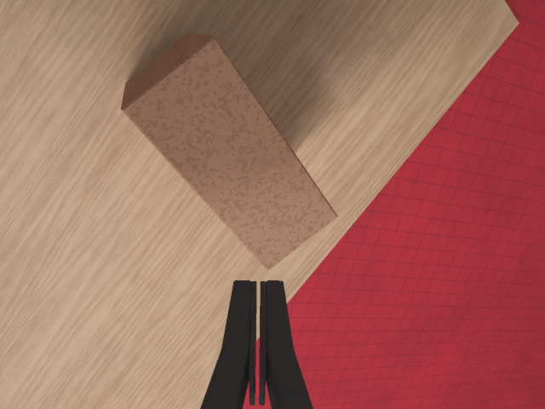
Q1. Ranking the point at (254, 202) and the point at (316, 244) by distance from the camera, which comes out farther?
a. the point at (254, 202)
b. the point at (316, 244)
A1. b

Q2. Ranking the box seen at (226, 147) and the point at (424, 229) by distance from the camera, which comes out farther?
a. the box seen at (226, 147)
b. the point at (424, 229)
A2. b

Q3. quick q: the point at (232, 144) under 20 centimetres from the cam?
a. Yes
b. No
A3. a

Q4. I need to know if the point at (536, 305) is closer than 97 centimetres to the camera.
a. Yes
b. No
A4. a

